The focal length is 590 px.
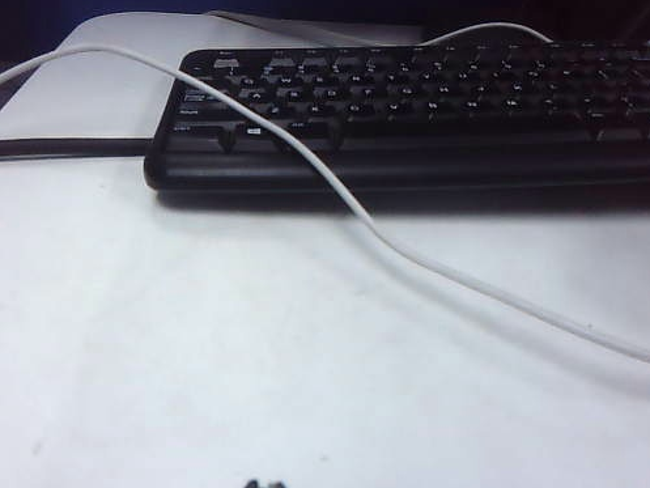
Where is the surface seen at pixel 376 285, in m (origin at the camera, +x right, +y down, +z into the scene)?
(0.020, 0.016, 0.228)

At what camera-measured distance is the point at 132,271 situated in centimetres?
22.9

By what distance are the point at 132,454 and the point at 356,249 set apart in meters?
0.12

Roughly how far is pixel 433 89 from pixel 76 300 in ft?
0.61

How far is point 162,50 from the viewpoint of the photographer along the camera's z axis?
430 millimetres

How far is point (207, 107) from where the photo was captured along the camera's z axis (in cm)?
27.8

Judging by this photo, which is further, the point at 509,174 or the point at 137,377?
the point at 509,174

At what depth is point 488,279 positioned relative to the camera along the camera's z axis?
0.23 metres

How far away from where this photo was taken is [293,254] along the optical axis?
242 mm

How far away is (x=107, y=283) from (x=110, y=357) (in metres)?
0.04

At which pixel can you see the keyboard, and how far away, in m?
[444, 117], 0.264 m

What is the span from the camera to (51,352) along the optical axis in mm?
195

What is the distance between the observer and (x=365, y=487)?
0.536 ft

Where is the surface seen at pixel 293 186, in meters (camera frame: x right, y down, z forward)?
(-0.014, -0.025, 0.256)

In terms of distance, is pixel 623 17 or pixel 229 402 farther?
pixel 623 17

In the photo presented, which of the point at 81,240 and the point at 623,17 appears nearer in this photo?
the point at 81,240

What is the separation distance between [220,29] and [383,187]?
0.29 meters

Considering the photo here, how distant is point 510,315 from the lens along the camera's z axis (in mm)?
218
